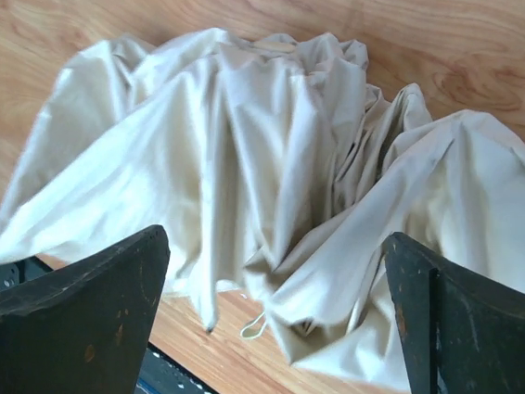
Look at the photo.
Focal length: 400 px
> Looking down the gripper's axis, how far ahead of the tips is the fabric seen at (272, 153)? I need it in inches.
1.4
